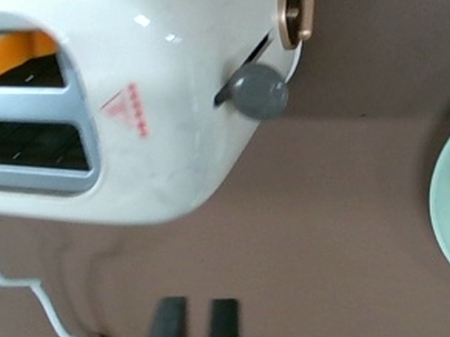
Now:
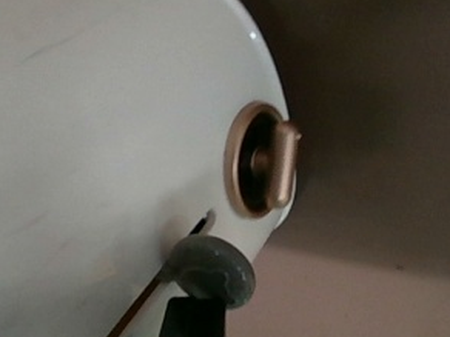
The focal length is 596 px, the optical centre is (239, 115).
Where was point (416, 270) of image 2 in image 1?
[374, 115]
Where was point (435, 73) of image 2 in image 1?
out of view
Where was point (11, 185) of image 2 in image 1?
out of view
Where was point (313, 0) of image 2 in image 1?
out of view
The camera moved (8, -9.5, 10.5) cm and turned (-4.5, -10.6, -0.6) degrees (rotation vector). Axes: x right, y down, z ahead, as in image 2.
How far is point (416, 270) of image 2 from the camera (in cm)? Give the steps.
Same point in image 1: (374, 115)
Lens distortion: small
Corrected for the turn = (374, 115) rotated by (4.5, 10.6, 0.6) degrees = (497, 69)
Disparity in y = 69 - 270 = -201 px
Pixels from centre = 69 - 115 = -46 px
Depth = (focal length · move down - pixels from centre · move ahead) / disparity = (596 · (-9.5) - (-46) · 10.5) / (-201) = (-5662 - (-483)) / (-201) = -5179 / (-201) = 25.8 cm
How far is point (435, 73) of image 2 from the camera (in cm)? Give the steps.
Same point in image 1: out of view, so can't triangulate
Depth ≈ 20.1 cm
